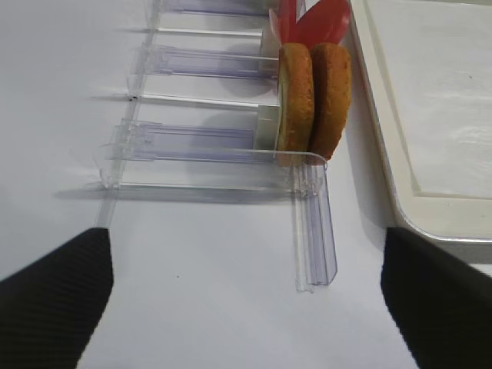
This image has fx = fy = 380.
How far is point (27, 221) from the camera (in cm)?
29.4
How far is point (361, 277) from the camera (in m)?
0.29
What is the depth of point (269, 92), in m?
0.39
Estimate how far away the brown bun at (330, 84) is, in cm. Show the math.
Actual size ≈ 8.5 cm
Edge pixels: (329, 158), (331, 44)
Apparent size = sqrt((331 - 329)^2 + (158 - 44)^2) = 114 px
Depth = focal length * actual size / apparent size = 380 * 8.5 / 114 = 28.3 cm
